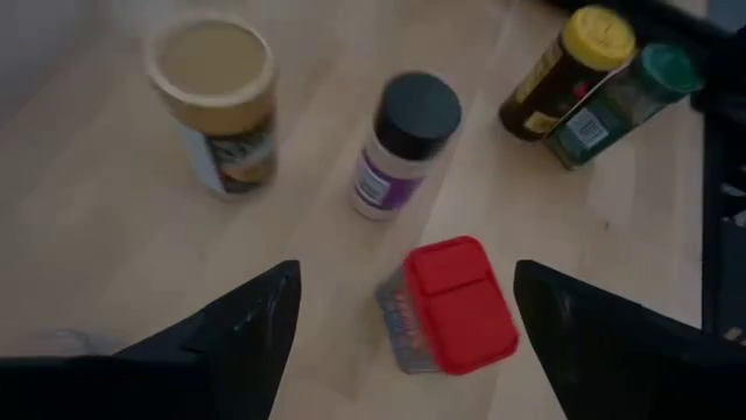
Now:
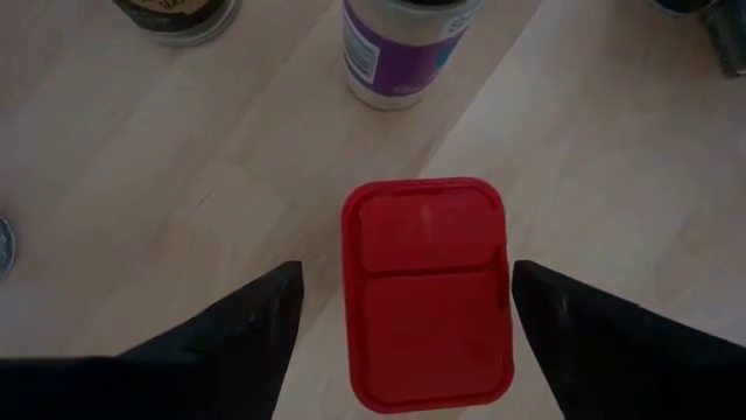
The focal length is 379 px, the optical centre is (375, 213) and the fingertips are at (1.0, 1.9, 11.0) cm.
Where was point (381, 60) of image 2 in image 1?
[390, 189]
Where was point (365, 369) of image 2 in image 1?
[442, 349]
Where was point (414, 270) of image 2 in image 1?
[447, 287]
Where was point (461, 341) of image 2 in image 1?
[480, 320]
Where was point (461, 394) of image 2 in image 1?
[495, 352]
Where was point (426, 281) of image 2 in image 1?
[454, 292]
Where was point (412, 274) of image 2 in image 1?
[446, 290]
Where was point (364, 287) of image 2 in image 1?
[429, 303]
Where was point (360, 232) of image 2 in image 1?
[419, 274]
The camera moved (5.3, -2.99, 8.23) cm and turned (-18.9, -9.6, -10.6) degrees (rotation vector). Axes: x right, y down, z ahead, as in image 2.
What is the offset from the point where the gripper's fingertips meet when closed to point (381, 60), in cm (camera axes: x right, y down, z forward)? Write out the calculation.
In image 1: (390, 189)
Lens distortion: small
Corrected for the turn = (390, 189) rotated by (18.9, 9.6, 10.6) degrees = (476, 64)
Shift in x = 476 - 381 = 95 px
Pixels from centre = 476 - 375 = 101 px
Depth = (focal length × move right - pixels from centre × move ahead) / shift = (379 × 5.3 - 101 × 8.23) / 95 = (2008.7 - 831.23) / 95 = 1177.47 / 95 = 12.4 cm
Right of the camera = (x - centre x) × depth / focal length = (381 - 375) × 12.4 / 379 = 0.2 cm
Down from the camera = (y - centre y) × depth / focal length = (60 - 213) × 12.4 / 379 = -5.0 cm
From the fingertips = (right, down, depth) - fingertips = (0.2, -5.0, 12.4) - (1.0, 1.9, 11.0) = (-0.8, -6.9, 1.4) cm
Would closing now pinch that exact spot? no
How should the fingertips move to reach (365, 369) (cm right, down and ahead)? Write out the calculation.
In image 1: (442, 349)
Lens distortion: small
Corrected for the turn = (442, 349) rotated by (18.9, 9.6, 10.6) degrees = (489, 237)
Shift in y = 237 - 369 = -132 px
Pixels from centre = 237 - 213 = 24 px
Depth = (focal length × move down - pixels from centre × move ahead) / shift = (379 × (-2.99) - 24 × 8.23) / (-132) = (-1133.21 - 197.52) / (-132) = -1330.73 / (-132) = 10.1 cm
Right of the camera = (x - centre x) × depth / focal length = (365 - 375) × 10.1 / 379 = -0.3 cm
Down from the camera = (y - centre y) × depth / focal length = (369 - 213) × 10.1 / 379 = 4.2 cm
From the fingertips = (right, down, depth) - fingertips = (-0.3, 4.2, 10.1) - (1.0, 1.9, 11.0) = (-1.3, 2.3, -0.9) cm
Would closing now pinch that exact spot? no
